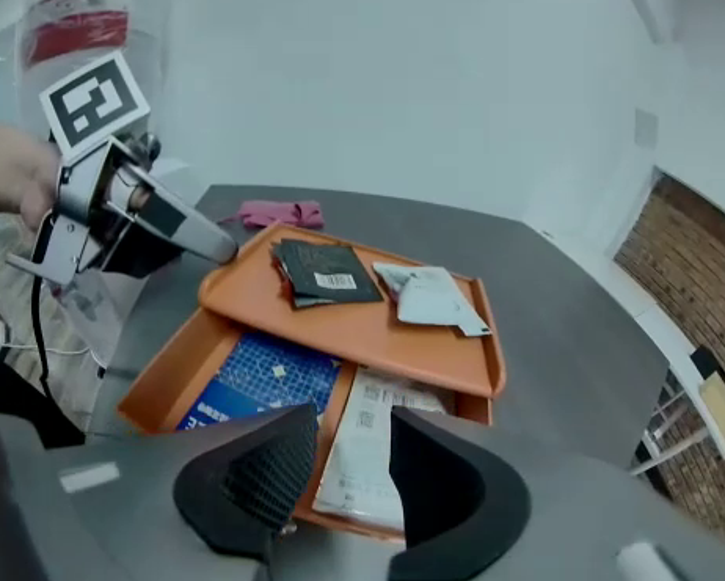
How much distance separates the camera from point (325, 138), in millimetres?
541
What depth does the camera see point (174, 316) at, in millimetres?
216
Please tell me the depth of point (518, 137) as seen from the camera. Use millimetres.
643
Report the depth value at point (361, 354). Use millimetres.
158
